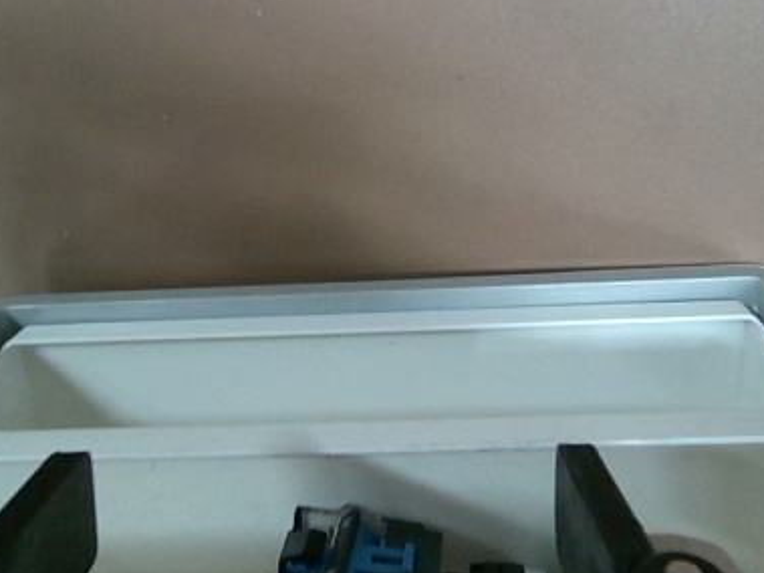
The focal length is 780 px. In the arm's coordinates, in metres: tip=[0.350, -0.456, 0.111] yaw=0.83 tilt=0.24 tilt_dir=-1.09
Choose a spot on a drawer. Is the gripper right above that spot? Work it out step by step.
Drawer: pixel (394, 475)
Where the gripper would land: (330, 465)
Offset right in the picture ≈ 0.012 m
Offset up in the picture ≈ -0.023 m
Picture right, in the arm's axes = (cos(yaw), sin(yaw)) = (cos(0.83), sin(0.83)) = (0.675, 0.738)
Picture up, in the arm's axes = (-sin(yaw), cos(yaw)) = (-0.738, 0.675)
Move = offset right × picture right + offset up × picture up = 0.012 × (0.675, 0.738) + (-0.023) × (-0.738, 0.675) = (0.025, -0.007) m
Target = tip + move = (0.350, -0.456) + (0.025, -0.007) = (0.375, -0.463) m
Length of the move = √(0.025² + (-0.007)²) = 0.026 m
Lined up (within 0.02 m)? 0.026 ≥ 0.02, so no
